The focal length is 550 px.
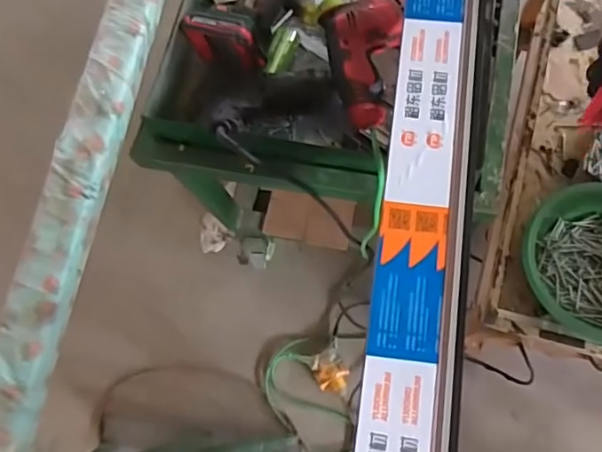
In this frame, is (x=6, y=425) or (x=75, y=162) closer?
(x=6, y=425)

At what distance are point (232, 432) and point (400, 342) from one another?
1.163 metres

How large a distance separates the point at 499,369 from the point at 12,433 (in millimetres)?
935

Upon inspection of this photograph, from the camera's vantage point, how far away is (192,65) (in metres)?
0.879

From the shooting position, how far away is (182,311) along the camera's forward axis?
153.2 cm

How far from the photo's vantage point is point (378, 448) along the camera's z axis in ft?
1.613

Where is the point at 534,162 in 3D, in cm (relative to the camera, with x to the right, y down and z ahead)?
(37.7, -10.4, 84.6)

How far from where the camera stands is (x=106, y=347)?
1.453 m

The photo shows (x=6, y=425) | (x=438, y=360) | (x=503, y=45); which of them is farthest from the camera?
(x=503, y=45)

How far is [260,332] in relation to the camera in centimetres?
156.8

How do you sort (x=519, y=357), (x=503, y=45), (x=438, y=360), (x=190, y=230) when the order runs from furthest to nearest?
(x=190, y=230) → (x=519, y=357) → (x=503, y=45) → (x=438, y=360)

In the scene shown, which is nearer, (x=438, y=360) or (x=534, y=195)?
(x=438, y=360)

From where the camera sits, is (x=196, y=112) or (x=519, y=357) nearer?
(x=196, y=112)

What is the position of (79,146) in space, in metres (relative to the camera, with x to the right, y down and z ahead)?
(-0.260, -0.097, 0.672)

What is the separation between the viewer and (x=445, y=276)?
51.9 centimetres

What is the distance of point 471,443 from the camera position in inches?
50.14

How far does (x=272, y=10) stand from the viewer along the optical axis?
0.815 meters

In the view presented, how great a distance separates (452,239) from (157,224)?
1069 millimetres

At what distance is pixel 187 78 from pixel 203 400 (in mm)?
978

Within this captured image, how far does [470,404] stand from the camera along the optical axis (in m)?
1.277

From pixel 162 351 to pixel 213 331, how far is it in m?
0.139

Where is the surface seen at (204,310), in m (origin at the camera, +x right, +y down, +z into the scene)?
(-0.258, 0.224, 1.550)

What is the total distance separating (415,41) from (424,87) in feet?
0.189
